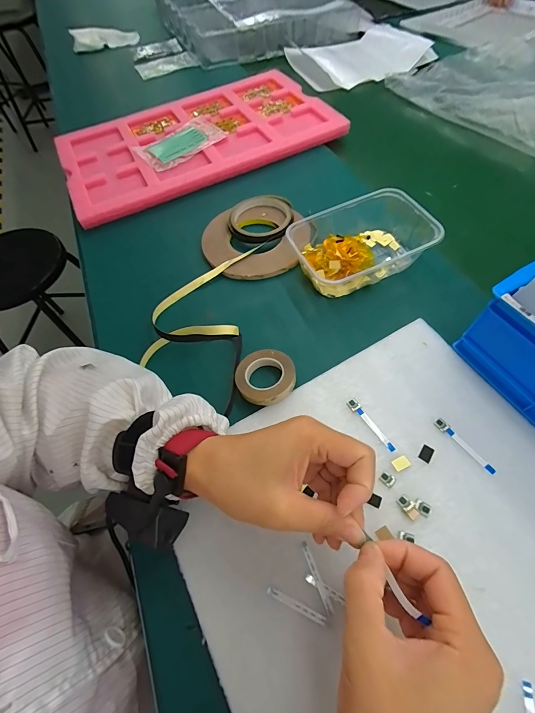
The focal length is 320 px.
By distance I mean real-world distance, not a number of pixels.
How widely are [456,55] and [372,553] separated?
992 mm

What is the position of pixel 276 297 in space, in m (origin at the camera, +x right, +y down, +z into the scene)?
(0.012, -0.077, 0.419)

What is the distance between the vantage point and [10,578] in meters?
0.21

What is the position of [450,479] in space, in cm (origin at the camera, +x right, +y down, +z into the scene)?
(15.9, 10.7, 28.1)

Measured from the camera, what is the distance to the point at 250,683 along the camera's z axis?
0.23m

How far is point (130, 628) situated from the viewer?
290mm

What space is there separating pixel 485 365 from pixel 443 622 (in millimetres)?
234

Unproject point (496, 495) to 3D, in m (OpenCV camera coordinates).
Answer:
(0.193, 0.117, 0.273)

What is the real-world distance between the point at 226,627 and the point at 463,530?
0.657 ft

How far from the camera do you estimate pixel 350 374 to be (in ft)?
1.11

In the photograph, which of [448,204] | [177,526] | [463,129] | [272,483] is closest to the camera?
[272,483]

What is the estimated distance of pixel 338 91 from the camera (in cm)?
70.5

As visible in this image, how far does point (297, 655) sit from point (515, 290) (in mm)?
332

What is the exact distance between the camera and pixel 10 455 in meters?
0.26

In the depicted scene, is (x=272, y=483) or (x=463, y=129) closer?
(x=272, y=483)

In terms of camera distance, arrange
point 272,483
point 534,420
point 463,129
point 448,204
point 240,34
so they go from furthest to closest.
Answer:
point 240,34 → point 463,129 → point 448,204 → point 534,420 → point 272,483

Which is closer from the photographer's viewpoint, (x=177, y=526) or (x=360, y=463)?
(x=360, y=463)

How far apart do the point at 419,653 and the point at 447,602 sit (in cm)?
3.2

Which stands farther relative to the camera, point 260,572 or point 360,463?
point 260,572

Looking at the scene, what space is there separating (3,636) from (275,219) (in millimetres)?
504

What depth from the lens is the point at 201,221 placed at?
0.53 m

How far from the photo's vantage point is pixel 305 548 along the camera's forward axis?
26.2cm

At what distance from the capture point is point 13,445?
26.4 cm
